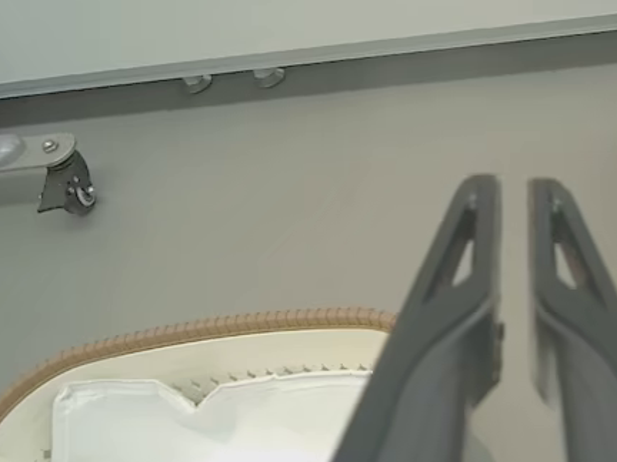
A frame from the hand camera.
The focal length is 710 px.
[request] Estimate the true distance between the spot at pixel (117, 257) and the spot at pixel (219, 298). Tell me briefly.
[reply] Estimated: 13.4 centimetres.
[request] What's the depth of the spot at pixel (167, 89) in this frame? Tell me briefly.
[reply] The camera is 93.1 centimetres from the spot at pixel (167, 89).
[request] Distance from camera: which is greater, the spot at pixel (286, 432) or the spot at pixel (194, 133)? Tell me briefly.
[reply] The spot at pixel (194, 133), it's more distant.
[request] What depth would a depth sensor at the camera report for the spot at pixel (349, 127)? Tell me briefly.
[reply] Approximately 77.8 centimetres.
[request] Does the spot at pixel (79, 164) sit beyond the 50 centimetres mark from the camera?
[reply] yep
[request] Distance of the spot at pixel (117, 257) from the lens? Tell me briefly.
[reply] I'd say 76.1 centimetres.
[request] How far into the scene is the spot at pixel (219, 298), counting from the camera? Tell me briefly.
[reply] About 68.5 centimetres from the camera.
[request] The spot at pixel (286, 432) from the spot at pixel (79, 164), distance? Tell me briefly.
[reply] It comes to 42.0 centimetres.
